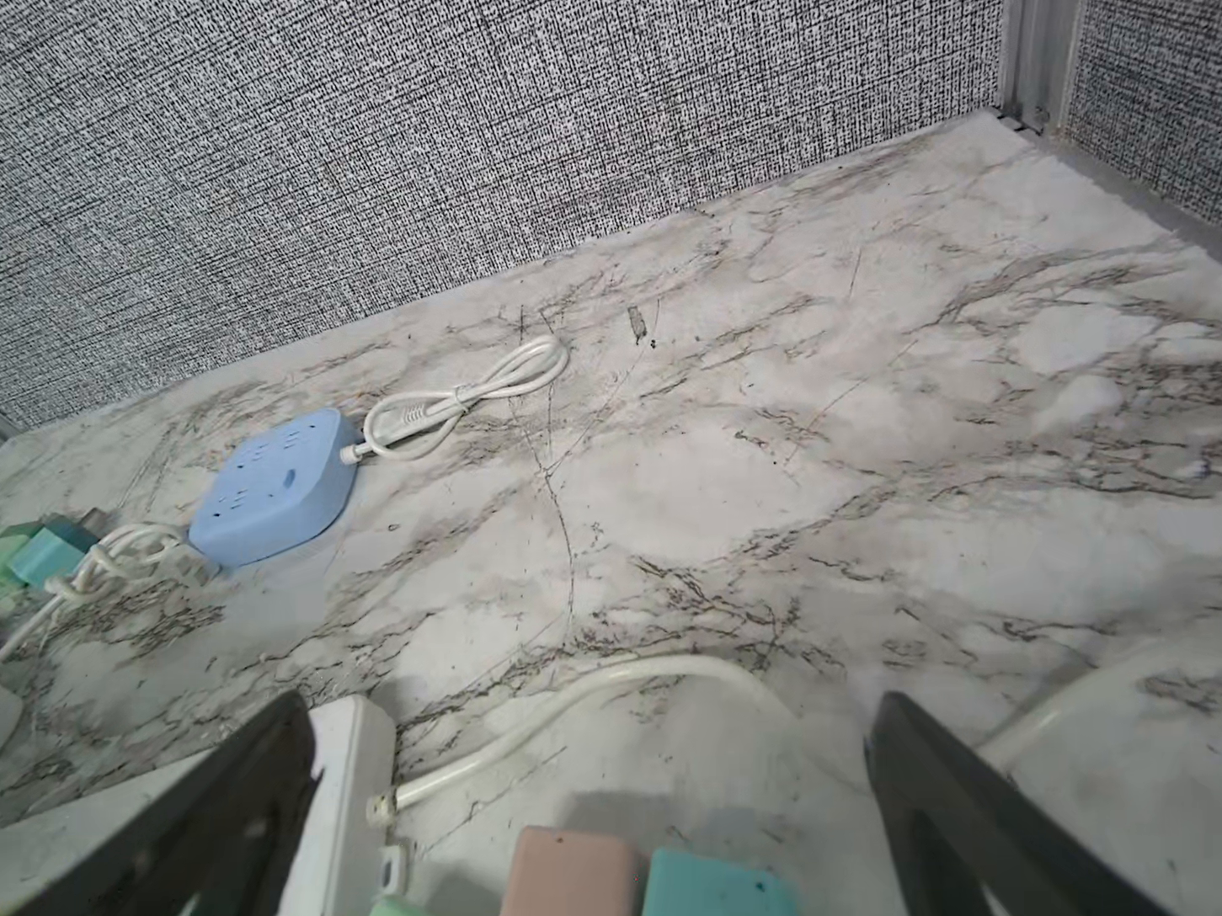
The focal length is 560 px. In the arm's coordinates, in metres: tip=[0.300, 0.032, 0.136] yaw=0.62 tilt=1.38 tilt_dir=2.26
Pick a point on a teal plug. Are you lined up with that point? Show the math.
Teal plug: pixel (722, 890)
Going straight down, the gripper lands at: (730, 907)
Offset right in the image ≈ -0.002 m
Offset up in the image ≈ 0.004 m
Image right, in the arm's axes = (cos(yaw), sin(yaw)) = (cos(0.62), sin(0.62)) = (0.814, 0.581)
Image up, in the arm's axes = (-sin(yaw), cos(yaw)) = (-0.581, 0.814)
Move = offset right × image right + offset up × image up = -0.002 × (0.814, 0.581) + 0.004 × (-0.581, 0.814) = (-0.004, 0.002) m
Goal = tip + move = (0.300, 0.032) + (-0.004, 0.002) = (0.296, 0.034) m
Distance to move = √((-0.004)² + 0.002²) = 0.004 m
Lined up (within 0.02 m)? 0.004 < 0.02, so yes
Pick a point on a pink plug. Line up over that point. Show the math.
Pink plug: pixel (573, 877)
Going straight down, the gripper lands at: (730, 907)
Offset right in the image ≈ -0.047 m
Offset up in the image ≈ 0.010 m
Image right, in the arm's axes = (cos(yaw), sin(yaw)) = (cos(0.62), sin(0.62)) = (0.814, 0.581)
Image up, in the arm's axes = (-sin(yaw), cos(yaw)) = (-0.581, 0.814)
Move = offset right × image right + offset up × image up = -0.047 × (0.814, 0.581) + 0.010 × (-0.581, 0.814) = (-0.044, -0.019) m
Goal = tip + move = (0.300, 0.032) + (-0.044, -0.019) = (0.256, 0.013) m
Distance to move = √((-0.044)² + (-0.019)²) = 0.048 m
Already lined up (within 0.02 m)? 0.048 ≥ 0.02, so no
